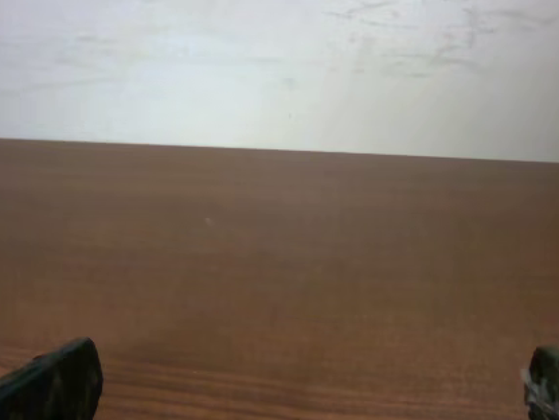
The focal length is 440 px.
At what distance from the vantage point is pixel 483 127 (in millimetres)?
570

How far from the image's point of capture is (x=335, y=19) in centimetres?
53.4

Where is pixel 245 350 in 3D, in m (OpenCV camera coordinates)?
(-0.024, 0.101, 0.316)

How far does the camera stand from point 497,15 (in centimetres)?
50.2

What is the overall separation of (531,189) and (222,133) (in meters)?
0.417

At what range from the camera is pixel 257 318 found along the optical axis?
0.344m

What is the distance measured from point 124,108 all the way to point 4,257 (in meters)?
0.285

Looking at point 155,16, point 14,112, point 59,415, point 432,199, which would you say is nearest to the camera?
point 59,415

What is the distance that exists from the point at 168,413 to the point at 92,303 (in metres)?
0.132

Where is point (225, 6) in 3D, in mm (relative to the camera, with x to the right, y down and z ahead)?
(-66, -252, 547)

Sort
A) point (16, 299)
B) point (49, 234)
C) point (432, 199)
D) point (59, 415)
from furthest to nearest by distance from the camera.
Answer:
point (432, 199), point (49, 234), point (16, 299), point (59, 415)

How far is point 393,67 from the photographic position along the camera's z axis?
0.551 metres

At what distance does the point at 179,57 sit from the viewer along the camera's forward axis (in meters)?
0.588

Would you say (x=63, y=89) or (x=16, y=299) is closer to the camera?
(x=16, y=299)

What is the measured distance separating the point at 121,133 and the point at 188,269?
1.109ft

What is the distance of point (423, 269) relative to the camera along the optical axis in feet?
1.270

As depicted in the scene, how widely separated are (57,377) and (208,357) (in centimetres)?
24.1

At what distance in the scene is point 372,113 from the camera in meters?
0.585

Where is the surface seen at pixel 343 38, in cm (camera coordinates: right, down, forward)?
(8.1, -21.6, 54.3)

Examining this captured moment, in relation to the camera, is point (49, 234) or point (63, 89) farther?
point (63, 89)

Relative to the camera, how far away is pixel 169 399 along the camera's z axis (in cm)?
28.4

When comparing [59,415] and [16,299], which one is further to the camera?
[16,299]

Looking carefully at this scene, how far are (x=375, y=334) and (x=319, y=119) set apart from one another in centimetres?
35.4
